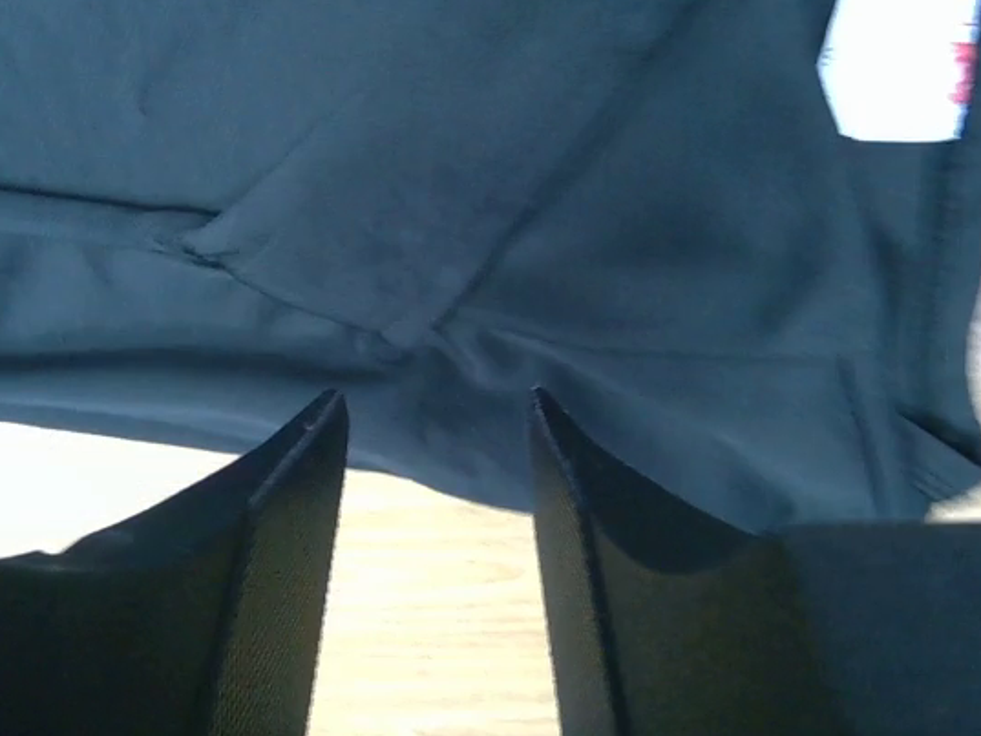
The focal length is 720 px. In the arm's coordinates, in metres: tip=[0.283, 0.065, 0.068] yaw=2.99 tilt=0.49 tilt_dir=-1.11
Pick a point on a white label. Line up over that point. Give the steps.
White label: pixel (901, 59)
Where the gripper would land: (497, 292)
Error right in the image ≈ 0.084 m
Error up in the image ≈ 0.063 m
Image right, in the arm's axes = (cos(yaw), sin(yaw)) = (cos(2.99), sin(2.99)) = (-0.989, 0.151)
Image up, in the arm's axes = (-sin(yaw), cos(yaw)) = (-0.151, -0.989)
Move = error right × image right + error up × image up = 0.084 × (-0.989, 0.151) + 0.063 × (-0.151, -0.989) = (-0.093, -0.050) m
Target = tip + move = (0.283, 0.065) + (-0.093, -0.050) = (0.190, 0.015) m
Distance to move = √((-0.093)² + (-0.050)²) = 0.106 m
Already lined up (within 0.02 m)? 0.106 ≥ 0.02, so no
